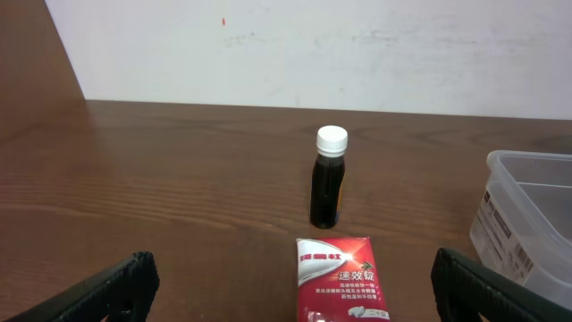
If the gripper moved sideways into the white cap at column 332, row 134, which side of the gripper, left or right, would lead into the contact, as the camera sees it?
Right.

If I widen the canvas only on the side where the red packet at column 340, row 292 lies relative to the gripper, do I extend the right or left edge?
Right.

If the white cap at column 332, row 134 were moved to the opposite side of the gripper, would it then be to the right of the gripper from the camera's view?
No.

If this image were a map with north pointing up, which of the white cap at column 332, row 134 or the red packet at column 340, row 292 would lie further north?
The white cap.

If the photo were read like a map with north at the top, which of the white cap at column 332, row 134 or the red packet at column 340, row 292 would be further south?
The red packet.

